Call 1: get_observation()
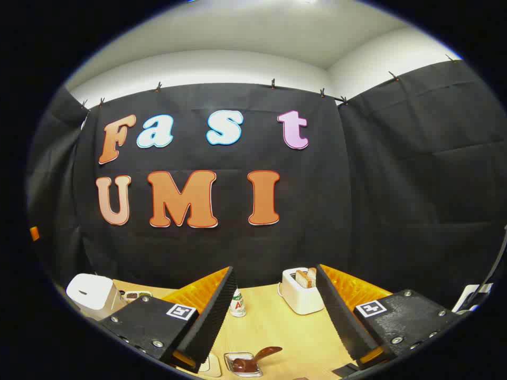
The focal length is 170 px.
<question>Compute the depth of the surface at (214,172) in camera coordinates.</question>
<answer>It's roughly 80.2 centimetres from the lens.</answer>
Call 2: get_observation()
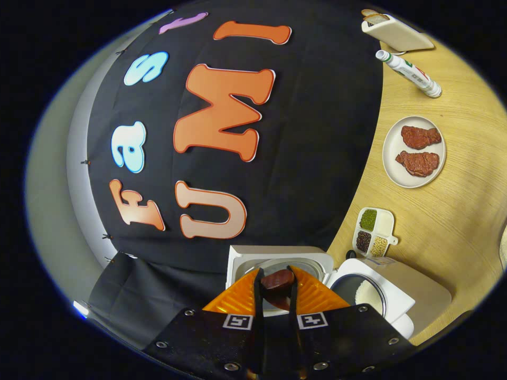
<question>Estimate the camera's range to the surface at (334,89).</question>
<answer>The camera is 44.4 centimetres from the surface at (334,89).</answer>
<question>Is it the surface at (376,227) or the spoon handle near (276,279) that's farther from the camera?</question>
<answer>The surface at (376,227) sits farther back.</answer>
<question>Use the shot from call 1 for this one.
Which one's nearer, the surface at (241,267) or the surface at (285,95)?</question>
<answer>The surface at (241,267) is closer to the camera.</answer>
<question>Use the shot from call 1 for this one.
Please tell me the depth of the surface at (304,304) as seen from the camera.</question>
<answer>Close to 42.1 centimetres.</answer>
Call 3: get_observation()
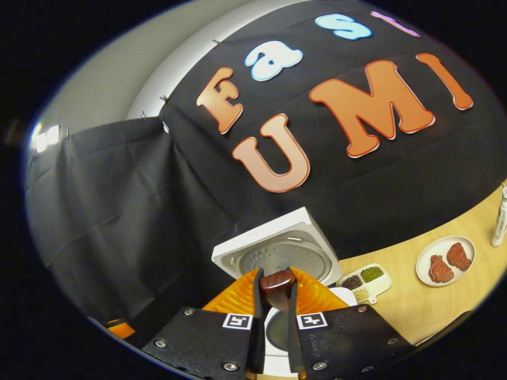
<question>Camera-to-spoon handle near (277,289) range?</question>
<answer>Close to 10.2 centimetres.</answer>
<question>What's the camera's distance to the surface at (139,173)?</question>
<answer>Estimated at 71.2 centimetres.</answer>
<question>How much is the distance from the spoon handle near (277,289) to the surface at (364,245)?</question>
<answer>68.8 centimetres or so.</answer>
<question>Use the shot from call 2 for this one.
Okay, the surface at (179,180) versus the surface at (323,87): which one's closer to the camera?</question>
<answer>The surface at (323,87) is closer.</answer>
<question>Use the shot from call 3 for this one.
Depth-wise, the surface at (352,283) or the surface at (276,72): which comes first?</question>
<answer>Closer: the surface at (352,283)</answer>
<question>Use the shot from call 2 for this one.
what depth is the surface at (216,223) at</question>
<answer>About 71.5 centimetres.</answer>
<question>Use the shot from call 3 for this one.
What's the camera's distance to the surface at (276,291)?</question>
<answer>Estimated at 10.2 centimetres.</answer>
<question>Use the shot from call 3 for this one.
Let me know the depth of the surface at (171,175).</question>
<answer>Around 82.8 centimetres.</answer>
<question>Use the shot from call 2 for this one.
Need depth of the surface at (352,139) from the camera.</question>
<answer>52.3 centimetres or so.</answer>
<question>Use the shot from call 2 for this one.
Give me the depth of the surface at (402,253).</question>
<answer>The camera is 25.4 centimetres from the surface at (402,253).</answer>
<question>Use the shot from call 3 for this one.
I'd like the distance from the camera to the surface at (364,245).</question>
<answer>Maybe 58.2 centimetres.</answer>
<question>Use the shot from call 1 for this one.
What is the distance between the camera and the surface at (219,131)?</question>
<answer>Roughly 82.7 centimetres from the viewpoint.</answer>
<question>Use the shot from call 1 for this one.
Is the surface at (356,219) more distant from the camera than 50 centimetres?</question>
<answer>Yes</answer>
